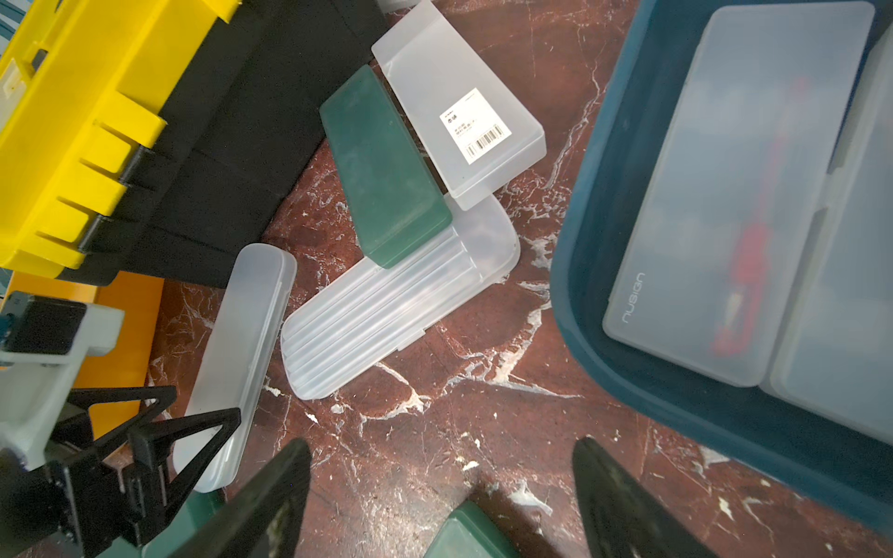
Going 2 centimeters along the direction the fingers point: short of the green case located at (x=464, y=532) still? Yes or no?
Yes
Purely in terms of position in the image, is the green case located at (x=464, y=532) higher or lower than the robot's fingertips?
The green case located at (x=464, y=532) is lower in the image.
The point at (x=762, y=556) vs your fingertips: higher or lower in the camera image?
In the camera image, the point at (x=762, y=556) appears lower than the fingertips.
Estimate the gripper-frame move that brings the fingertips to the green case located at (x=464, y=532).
You'd move 1.4 centimeters right, 11.5 centimeters down and 3.6 centimeters forward.
